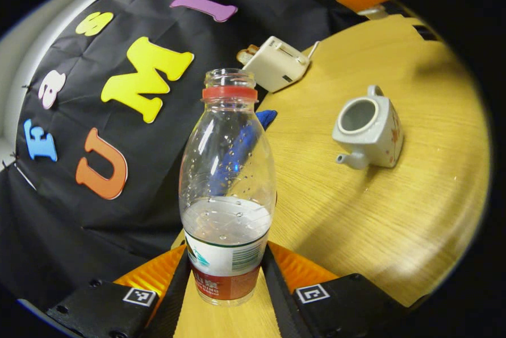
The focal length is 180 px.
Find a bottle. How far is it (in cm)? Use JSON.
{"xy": [227, 183], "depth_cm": 8.7}
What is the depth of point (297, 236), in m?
0.191
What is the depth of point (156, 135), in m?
0.607
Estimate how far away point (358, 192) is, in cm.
14.9
